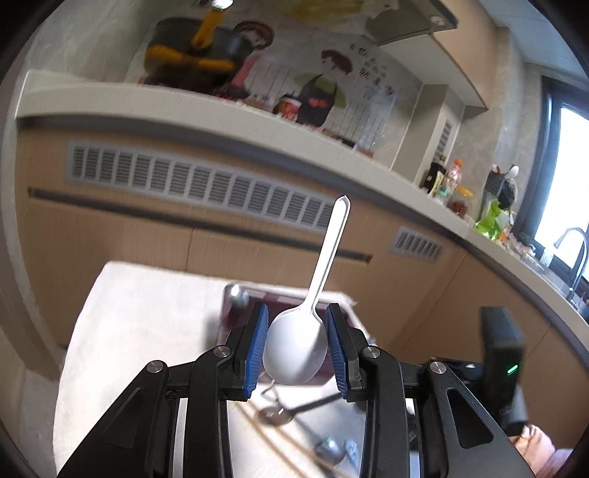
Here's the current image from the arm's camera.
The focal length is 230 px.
**Distance of the surface at (246, 111) from the lens? Use cm.**
30.0 centimeters.

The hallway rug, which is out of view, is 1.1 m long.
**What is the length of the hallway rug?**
The hallway rug is 1.1 m long.

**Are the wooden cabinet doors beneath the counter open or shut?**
The cabinet doors beneath the counter are shut.

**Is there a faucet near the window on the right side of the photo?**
Yes, there is.

**Is the surface at (452, 139) nearer than 180 centimeters to the camera or not?**
Yes.

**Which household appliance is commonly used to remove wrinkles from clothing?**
A clothes iron

**What's the camera's distance to the surface at (184, 88)? Use cm.**
42.1 centimeters.

**Of the two, the white plastic spoon seen at (297, 345) and the surface at (304, 83), which is closest to the camera?**
The white plastic spoon seen at (297, 345).

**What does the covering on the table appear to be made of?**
White fabric

